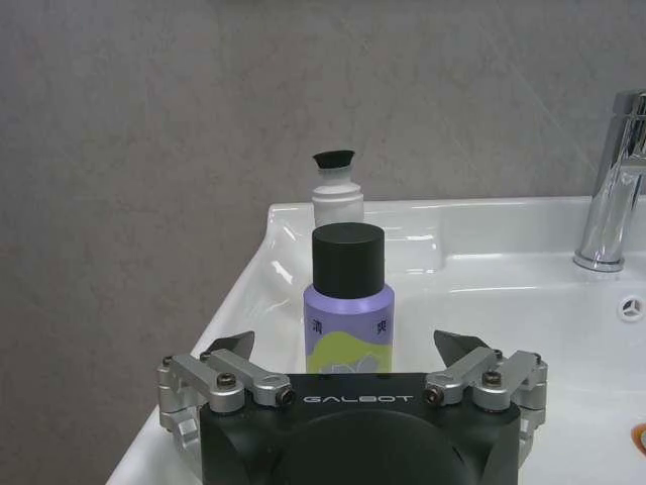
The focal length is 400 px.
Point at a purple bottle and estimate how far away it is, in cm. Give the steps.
Location: (348, 300)
Opposite edges: (304, 297), (393, 297)
Size in pixels = 393 − 304 = 89 px
Real size ≈ 4.3 cm
Distance from the camera = focal length × real size / size in pixels = 400 × 4.3 / 89 = 19.3 cm
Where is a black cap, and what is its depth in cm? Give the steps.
Location: (346, 248)
Opposite edges: (313, 260), (384, 260)
Size in pixels = 384 − 313 = 71 px
Real size ≈ 3.3 cm
Distance from the camera = focal length × real size / size in pixels = 400 × 3.3 / 71 = 18.6 cm
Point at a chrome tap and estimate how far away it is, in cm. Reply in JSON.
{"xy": [622, 169], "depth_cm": 41.1}
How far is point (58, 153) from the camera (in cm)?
51.3
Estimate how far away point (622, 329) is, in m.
0.417
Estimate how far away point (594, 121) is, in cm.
48.3
